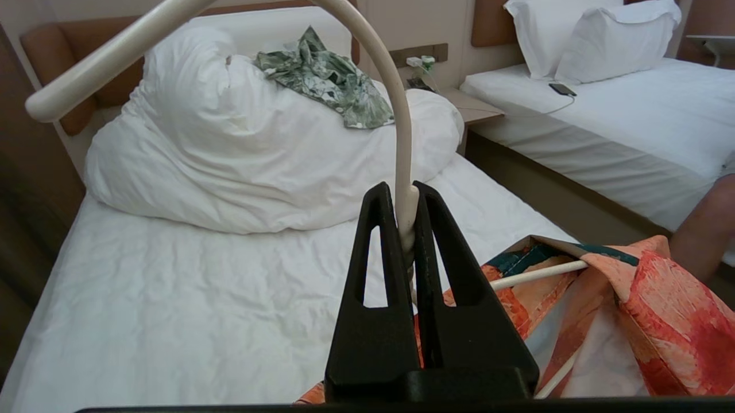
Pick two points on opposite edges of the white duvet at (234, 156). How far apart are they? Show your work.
True size: about 69.8 cm
Edge pixels: (130, 98), (349, 219)
Size in the image = sqrt((349 - 130)^2 + (219 - 98)^2) = 250 px
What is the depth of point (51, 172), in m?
1.222
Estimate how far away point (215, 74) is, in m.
0.881
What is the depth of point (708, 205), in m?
1.066
